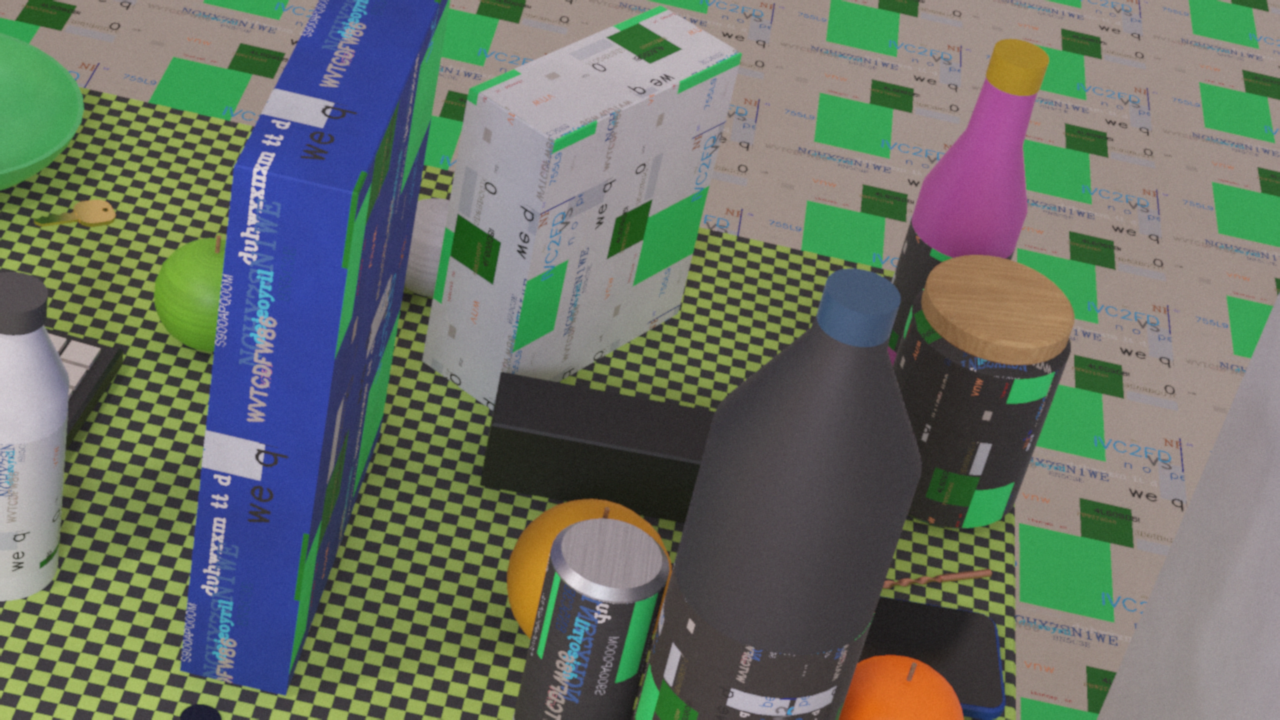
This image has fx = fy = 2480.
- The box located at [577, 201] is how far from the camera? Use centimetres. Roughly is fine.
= 131
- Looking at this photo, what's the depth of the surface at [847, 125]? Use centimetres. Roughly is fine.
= 294
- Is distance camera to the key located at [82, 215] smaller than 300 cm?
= yes
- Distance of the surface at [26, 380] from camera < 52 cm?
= no
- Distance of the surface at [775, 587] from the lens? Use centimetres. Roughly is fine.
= 101
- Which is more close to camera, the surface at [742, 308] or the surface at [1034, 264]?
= surface at [742, 308]
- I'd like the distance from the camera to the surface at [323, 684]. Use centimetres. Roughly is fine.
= 118
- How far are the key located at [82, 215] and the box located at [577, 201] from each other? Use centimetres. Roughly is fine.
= 32
